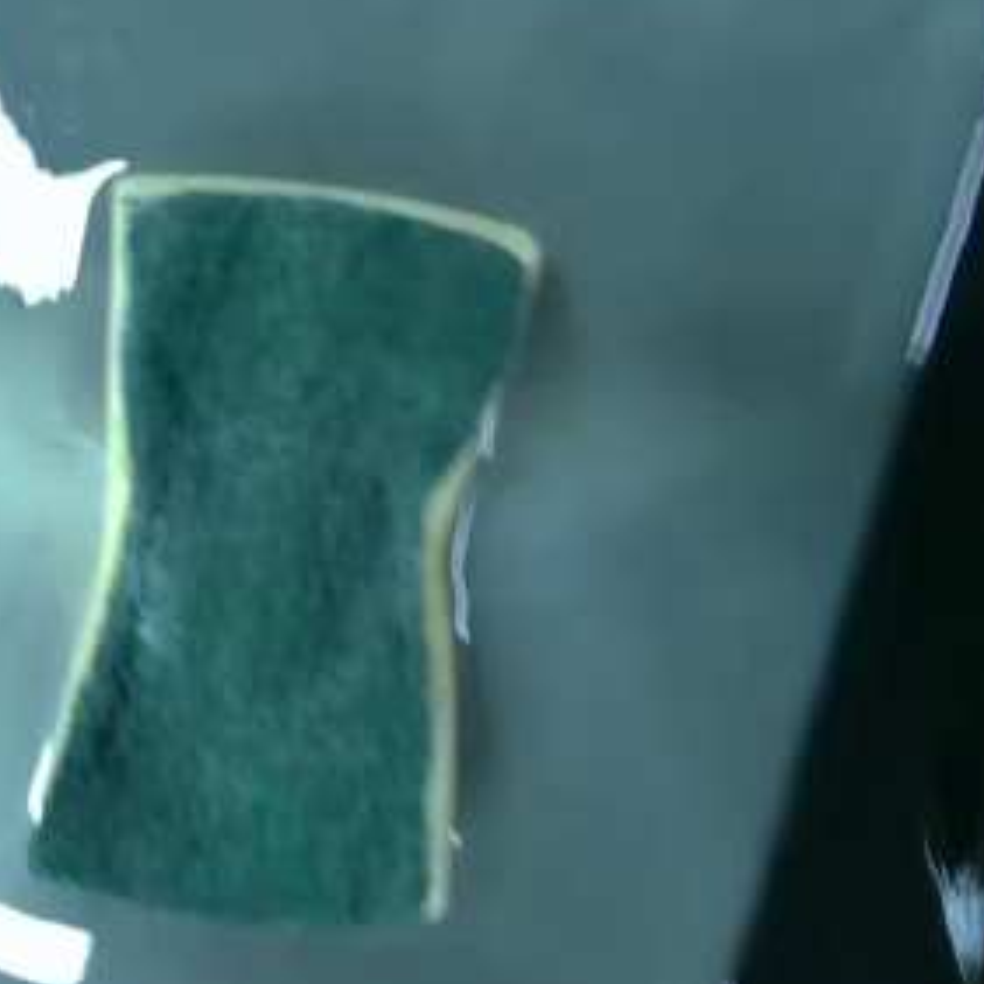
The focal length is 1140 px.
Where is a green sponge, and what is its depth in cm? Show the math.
Location: (320, 306)
Opposite edges: (238, 917), (332, 191)
Apparent size = √((332 − 238)² + (917 − 191)²) = 732 px
Actual size ≈ 8.8 cm
Distance = focal length × actual size ÷ apparent size = 1140 × 8.8 ÷ 732 = 13.7 cm
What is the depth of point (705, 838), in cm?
16.7
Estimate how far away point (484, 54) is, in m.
0.156
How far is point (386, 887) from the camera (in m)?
0.138
